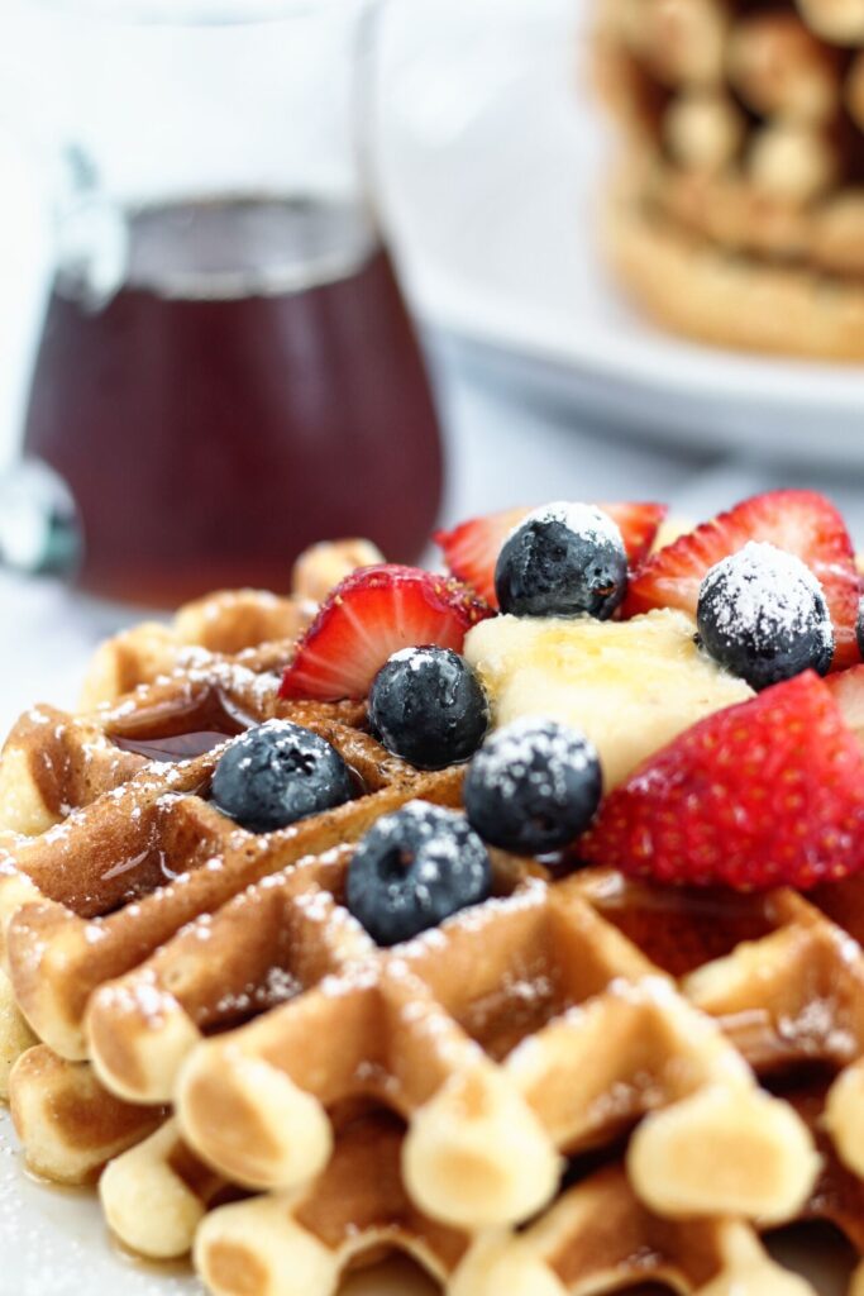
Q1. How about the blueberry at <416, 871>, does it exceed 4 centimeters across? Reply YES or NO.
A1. NO

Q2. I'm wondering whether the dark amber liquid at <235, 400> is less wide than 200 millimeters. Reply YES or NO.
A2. YES

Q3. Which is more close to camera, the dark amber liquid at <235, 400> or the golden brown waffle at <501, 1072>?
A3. Looking at the dark amber liquid at <235, 400> and the golden brown waffle at <501, 1072>, the camera sits closer to the golden brown waffle.

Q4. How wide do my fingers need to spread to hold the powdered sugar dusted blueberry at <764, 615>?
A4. To fit around the powdered sugar dusted blueberry at <764, 615>, the fingers should spread 1.8 centimeters.

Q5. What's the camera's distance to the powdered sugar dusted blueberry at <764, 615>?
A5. In this image, the depth of the powdered sugar dusted blueberry at <764, 615> is roughly 33.0 centimeters.

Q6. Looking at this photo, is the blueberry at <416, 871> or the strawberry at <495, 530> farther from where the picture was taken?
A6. Of the blueberry at <416, 871> and the strawberry at <495, 530>, the more distant from the viewpoint is the strawberry.

